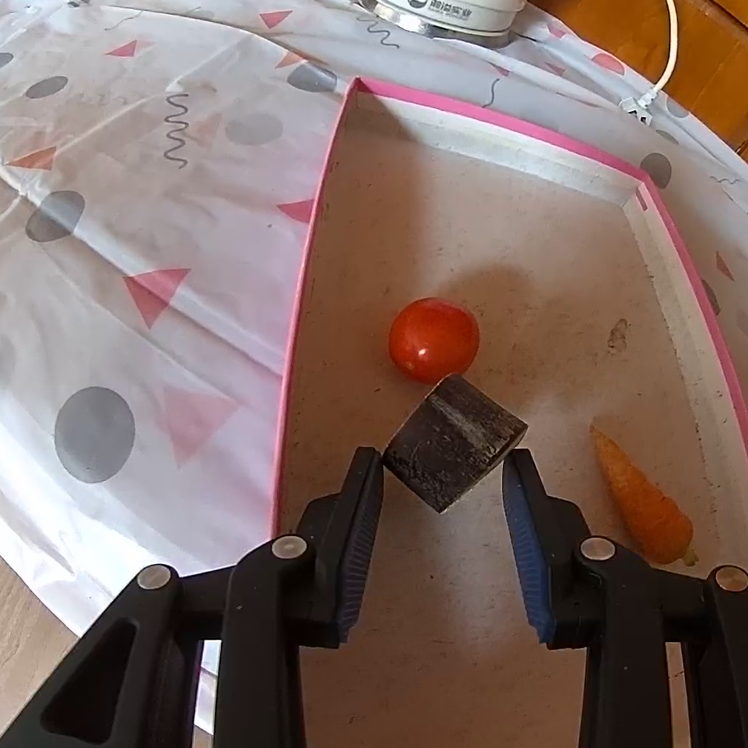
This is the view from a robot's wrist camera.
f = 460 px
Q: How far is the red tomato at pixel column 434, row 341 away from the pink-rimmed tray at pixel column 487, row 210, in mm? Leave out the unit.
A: 103
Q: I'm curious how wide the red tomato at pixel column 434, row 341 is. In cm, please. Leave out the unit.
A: 2.9
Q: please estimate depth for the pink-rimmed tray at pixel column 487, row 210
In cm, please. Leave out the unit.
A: 21.8
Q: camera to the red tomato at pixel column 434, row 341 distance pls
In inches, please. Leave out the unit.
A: 5.6
